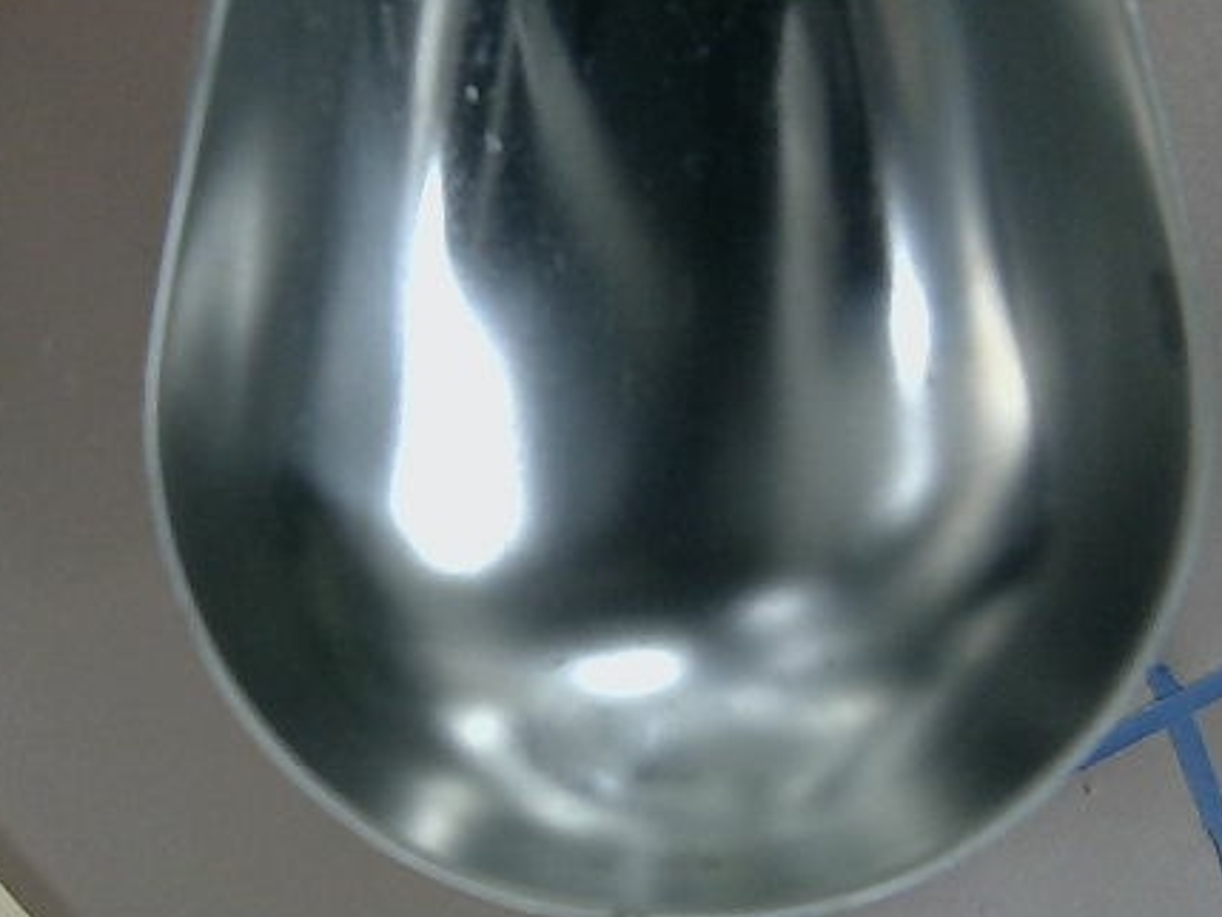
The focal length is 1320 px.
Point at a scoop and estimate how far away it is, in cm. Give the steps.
Position in the image: (673, 405)
Opposite edges: (192, 606), (1163, 606)
Apparent size = 1163 − 192 = 971 px
Physical size ≈ 11.8 cm
Distance from the camera = focal length × physical size ÷ apparent size = 1320 × 11.8 ÷ 971 = 16.0 cm
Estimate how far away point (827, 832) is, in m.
0.143
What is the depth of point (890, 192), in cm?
16.0
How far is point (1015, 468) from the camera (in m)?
0.158
